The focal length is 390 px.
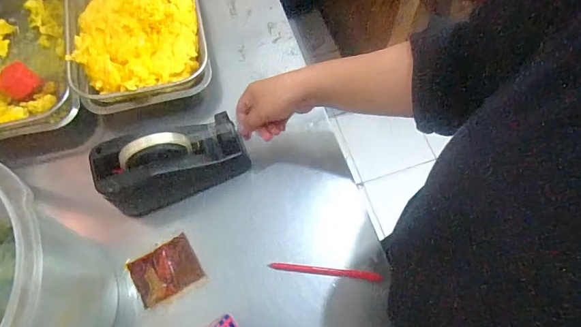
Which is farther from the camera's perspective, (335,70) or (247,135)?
(247,135)

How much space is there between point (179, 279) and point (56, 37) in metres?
0.493

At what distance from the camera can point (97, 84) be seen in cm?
60.9

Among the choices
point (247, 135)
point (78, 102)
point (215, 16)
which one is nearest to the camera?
point (247, 135)

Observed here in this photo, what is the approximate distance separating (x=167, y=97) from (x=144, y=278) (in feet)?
0.887

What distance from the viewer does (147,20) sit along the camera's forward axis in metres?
0.621

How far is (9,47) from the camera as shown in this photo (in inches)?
27.02

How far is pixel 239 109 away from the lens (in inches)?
20.99

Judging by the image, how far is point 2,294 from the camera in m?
0.451

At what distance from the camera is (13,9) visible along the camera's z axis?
0.701 m

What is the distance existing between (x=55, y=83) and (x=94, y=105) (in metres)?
0.123

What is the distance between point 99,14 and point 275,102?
0.380 m

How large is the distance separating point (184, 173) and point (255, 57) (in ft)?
0.842

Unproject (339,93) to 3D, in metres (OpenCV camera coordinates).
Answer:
(0.059, -0.085, 0.474)

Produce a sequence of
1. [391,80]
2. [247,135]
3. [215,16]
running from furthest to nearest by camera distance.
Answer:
[215,16] > [247,135] > [391,80]

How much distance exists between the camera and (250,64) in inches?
26.21

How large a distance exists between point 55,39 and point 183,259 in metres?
0.468

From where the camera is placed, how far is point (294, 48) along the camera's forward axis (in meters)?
0.664

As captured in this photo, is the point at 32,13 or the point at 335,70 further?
the point at 32,13

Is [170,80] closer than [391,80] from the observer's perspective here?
No

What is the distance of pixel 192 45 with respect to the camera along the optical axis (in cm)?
62.5

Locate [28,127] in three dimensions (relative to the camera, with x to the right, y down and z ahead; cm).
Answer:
(-39.7, -5.4, 59.1)

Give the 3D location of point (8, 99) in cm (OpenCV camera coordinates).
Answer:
(-46.8, -10.7, 64.7)
